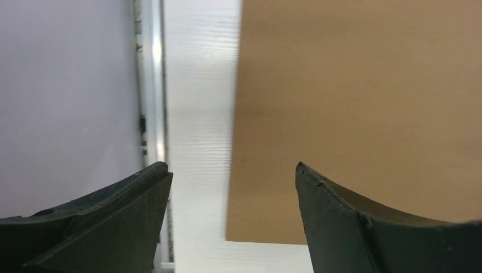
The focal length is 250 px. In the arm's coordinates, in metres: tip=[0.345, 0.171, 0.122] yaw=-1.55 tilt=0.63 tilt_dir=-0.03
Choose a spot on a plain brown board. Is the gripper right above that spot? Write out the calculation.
Plain brown board: at (358, 92)
Spot straight below the gripper: (232, 128)
Offset right in the image ≈ 0.128 m
Offset up in the image ≈ 0.038 m
Image right, in the arm's axes = (cos(yaw), sin(yaw)) = (cos(-1.55), sin(-1.55)) = (0.021, -1.000)
Image up, in the arm's axes = (-sin(yaw), cos(yaw)) = (1.000, 0.021)
Move = offset right × image right + offset up × image up = 0.128 × (0.021, -1.000) + 0.038 × (1.000, 0.021) = (0.041, -0.127) m
Target = tip + move = (0.345, 0.171) + (0.041, -0.127) = (0.386, 0.044) m
Distance to move = √(0.041² + (-0.127)²) = 0.133 m
Lined up (within 0.02 m)? 0.133 ≥ 0.02, so no
